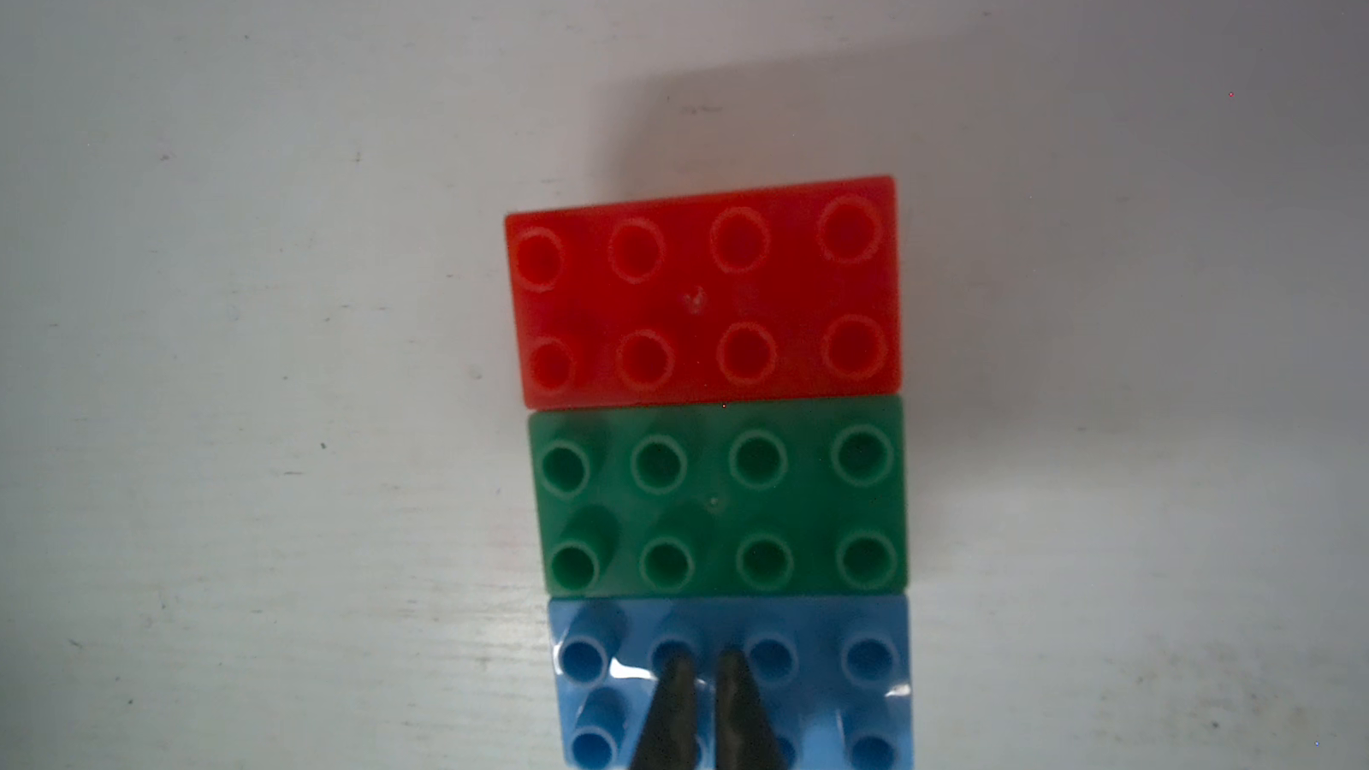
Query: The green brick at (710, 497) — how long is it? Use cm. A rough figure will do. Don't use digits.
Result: six centimetres
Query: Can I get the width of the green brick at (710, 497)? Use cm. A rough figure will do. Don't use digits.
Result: three centimetres
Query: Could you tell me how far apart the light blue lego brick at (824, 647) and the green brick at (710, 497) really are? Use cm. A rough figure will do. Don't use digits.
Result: three centimetres
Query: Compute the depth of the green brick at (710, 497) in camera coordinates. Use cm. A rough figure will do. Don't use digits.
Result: nine centimetres
